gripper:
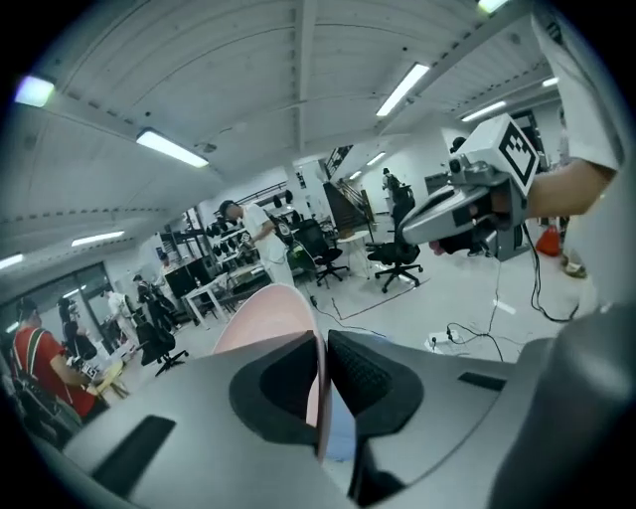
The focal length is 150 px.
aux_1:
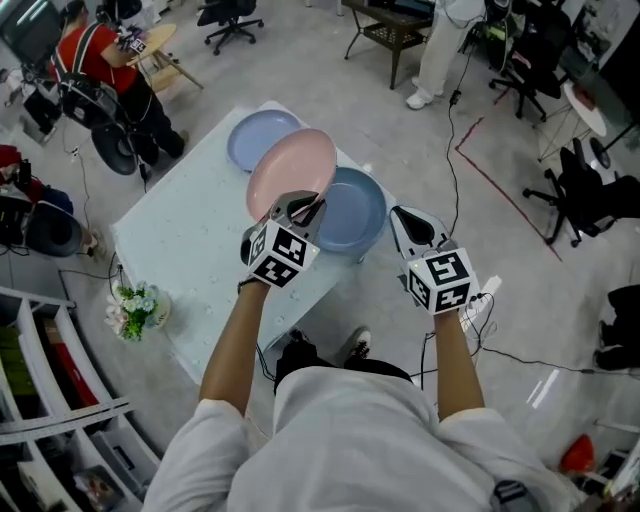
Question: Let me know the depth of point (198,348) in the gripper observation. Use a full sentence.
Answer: The photo places point (198,348) in the gripper observation at a depth of 1.76 metres.

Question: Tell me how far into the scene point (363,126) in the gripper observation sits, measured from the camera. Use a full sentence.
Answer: The distance from the camera to point (363,126) in the gripper observation comes out to 2.88 metres.

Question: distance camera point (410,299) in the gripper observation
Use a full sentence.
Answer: Measured from the camera, point (410,299) in the gripper observation is 1.49 metres away.

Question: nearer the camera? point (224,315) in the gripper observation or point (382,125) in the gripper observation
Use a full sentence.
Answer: Between point (224,315) in the gripper observation and point (382,125) in the gripper observation, the one closer to the camera is point (224,315) in the gripper observation.

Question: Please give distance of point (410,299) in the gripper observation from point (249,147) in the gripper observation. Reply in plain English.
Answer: Straight-line distance, point (410,299) in the gripper observation to point (249,147) in the gripper observation: 3.69 metres.

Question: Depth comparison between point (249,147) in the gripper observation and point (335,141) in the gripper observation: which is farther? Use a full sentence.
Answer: Of point (249,147) in the gripper observation and point (335,141) in the gripper observation, the camera is farther from point (335,141) in the gripper observation.

